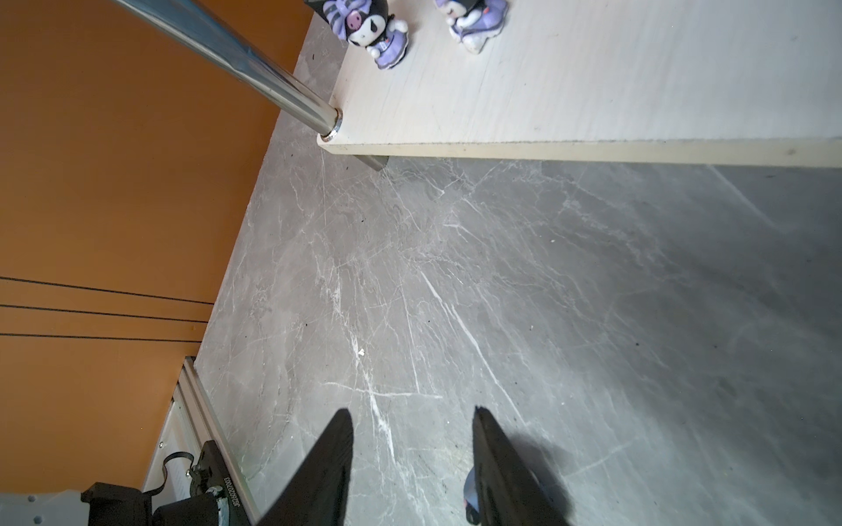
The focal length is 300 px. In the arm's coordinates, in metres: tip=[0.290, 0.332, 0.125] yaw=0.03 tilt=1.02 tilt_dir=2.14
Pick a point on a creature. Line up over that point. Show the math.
Creature: pixel (361, 20)
Spot straight below the gripper: (527, 398)
Error right in the image: about -0.040 m
Error up in the image: about 0.216 m
Image right, in the arm's axes = (cos(yaw), sin(yaw)) = (cos(0.03), sin(0.03)) = (1.000, 0.030)
Image up, in the arm's axes = (-sin(yaw), cos(yaw)) = (-0.030, 1.000)
Move = error right * image right + error up * image up = -0.040 * (1.000, 0.030) + 0.216 * (-0.030, 1.000) = (-0.046, 0.215) m
Goal = tip + move = (0.290, 0.332) + (-0.046, 0.215) = (0.244, 0.547) m
Length of the move = sqrt((-0.046)^2 + 0.215^2) = 0.220 m
Lined up before moving (within 0.02 m)? 0.220 >= 0.02, so no
